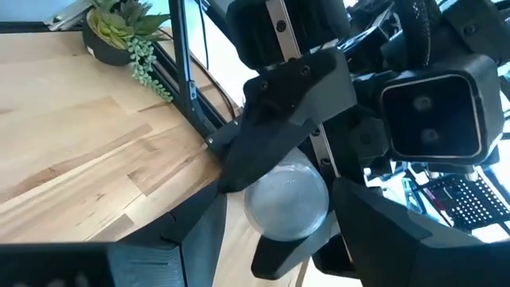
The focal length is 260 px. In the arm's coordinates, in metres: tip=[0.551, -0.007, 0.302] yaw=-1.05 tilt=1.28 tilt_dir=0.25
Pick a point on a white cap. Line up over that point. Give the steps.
White cap: pixel (288, 198)
Where the gripper would land: (285, 187)
Offset right in the image ≈ 0.002 m
Offset up in the image ≈ -0.004 m
Image right, in the arm's axes = (cos(yaw), sin(yaw)) = (cos(-1.05), sin(-1.05)) = (0.498, -0.867)
Image up, in the arm's axes = (-sin(yaw), cos(yaw)) = (0.867, 0.498)
Move = offset right × image right + offset up × image up = 0.002 × (0.498, -0.867) + (-0.004) × (0.867, 0.498) = (-0.002, -0.004) m
New position = tip + move = (0.551, -0.007) + (-0.002, -0.004) = (0.549, -0.011) m
Distance to move = √((-0.002)² + (-0.004)²) = 0.004 m
Lined up to begin with (within 0.02 m)? 0.004 < 0.02, so yes
